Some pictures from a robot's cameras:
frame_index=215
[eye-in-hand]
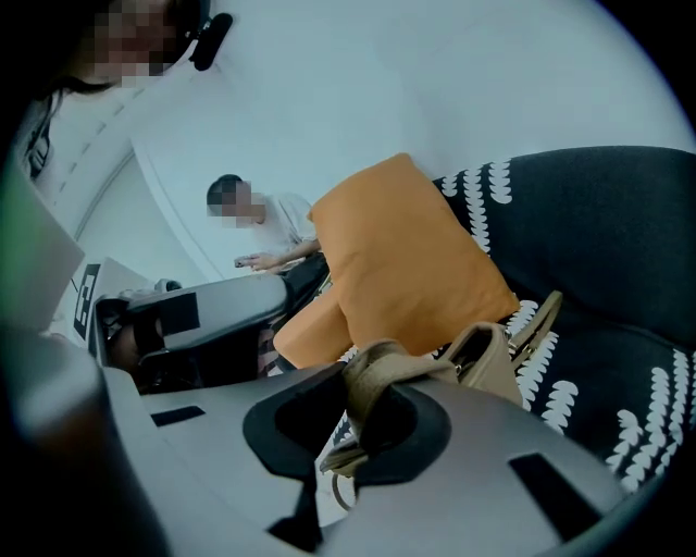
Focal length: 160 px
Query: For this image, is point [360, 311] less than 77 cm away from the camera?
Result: yes
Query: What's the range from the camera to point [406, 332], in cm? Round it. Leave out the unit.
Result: 33
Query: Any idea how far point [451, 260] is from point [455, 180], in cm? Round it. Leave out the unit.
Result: 23
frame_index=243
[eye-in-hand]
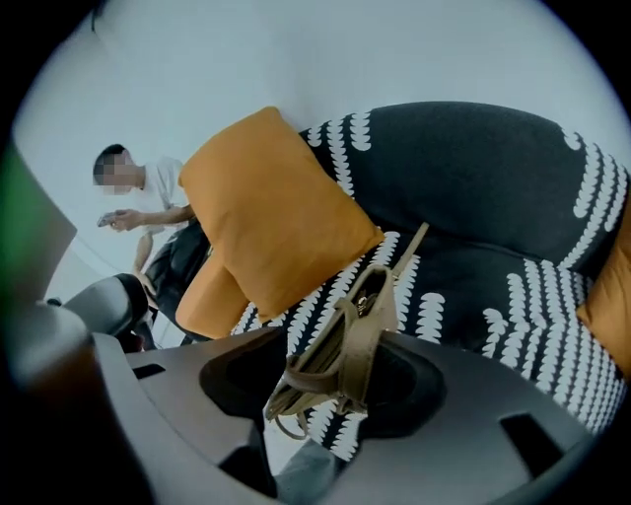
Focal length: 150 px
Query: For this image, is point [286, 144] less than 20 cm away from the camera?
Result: no
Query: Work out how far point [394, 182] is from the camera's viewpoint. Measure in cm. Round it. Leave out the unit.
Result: 32
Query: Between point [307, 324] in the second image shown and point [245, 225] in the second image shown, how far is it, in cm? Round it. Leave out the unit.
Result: 28
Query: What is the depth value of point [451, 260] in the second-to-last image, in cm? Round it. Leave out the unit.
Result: 31
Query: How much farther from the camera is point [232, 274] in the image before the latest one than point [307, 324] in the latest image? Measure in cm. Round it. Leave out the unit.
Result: 80
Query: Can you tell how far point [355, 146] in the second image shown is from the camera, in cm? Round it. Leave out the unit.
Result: 32
